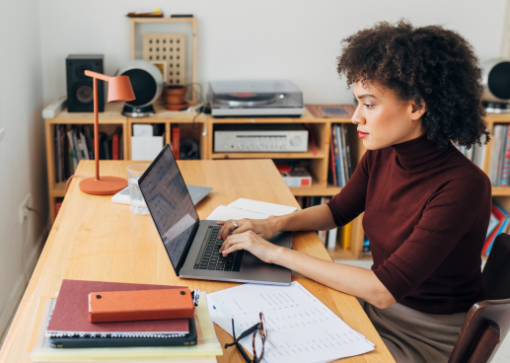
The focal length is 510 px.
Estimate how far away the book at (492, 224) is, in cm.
292.8
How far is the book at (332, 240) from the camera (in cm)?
293.7
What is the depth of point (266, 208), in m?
1.593
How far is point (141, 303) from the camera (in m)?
0.815
